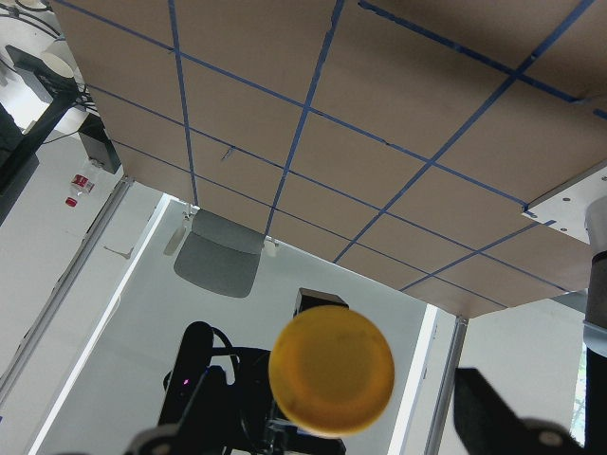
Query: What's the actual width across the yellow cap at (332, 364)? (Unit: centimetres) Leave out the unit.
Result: 4.6
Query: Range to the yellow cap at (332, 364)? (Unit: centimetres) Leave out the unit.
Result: 16.0
